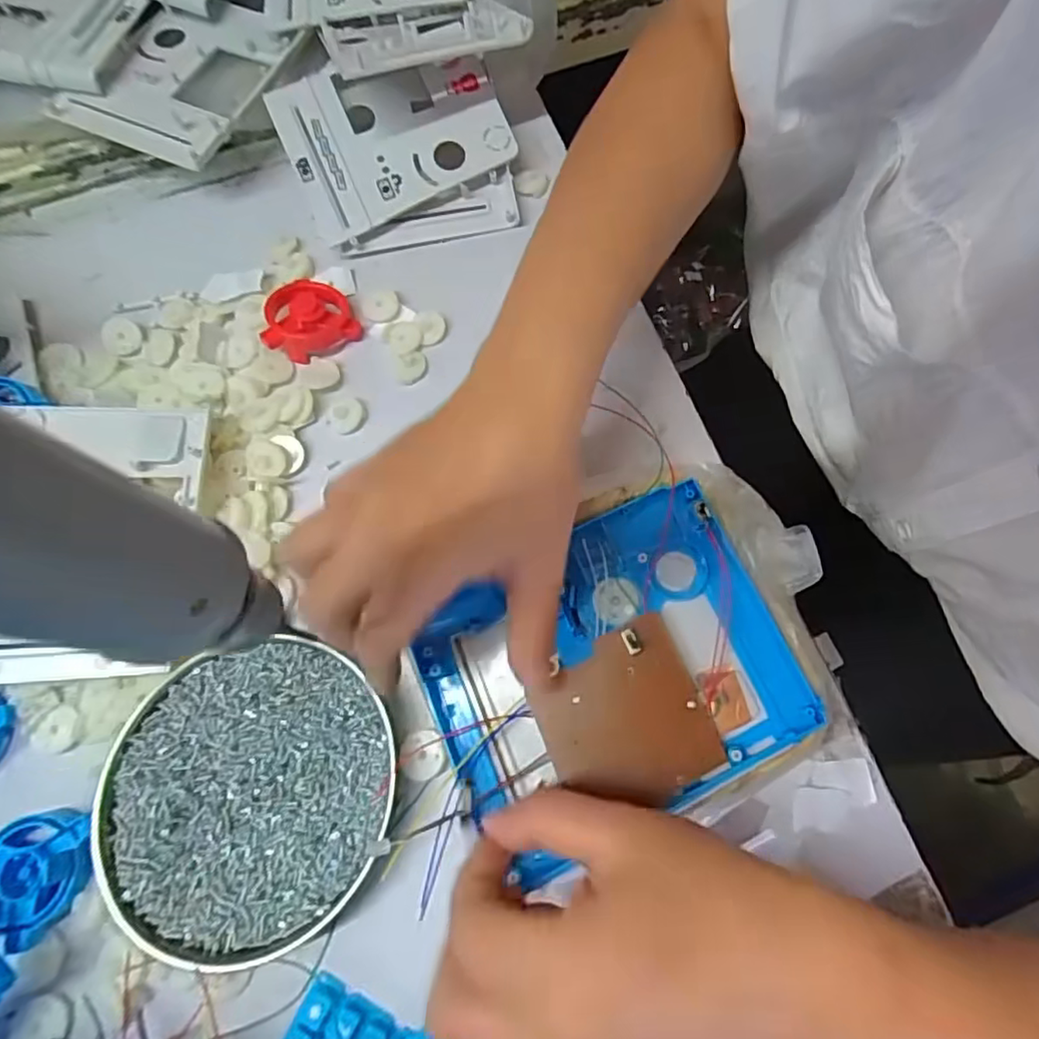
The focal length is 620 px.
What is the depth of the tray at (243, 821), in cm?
30.4
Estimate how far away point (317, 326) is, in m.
0.382
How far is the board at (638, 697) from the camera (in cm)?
29.2
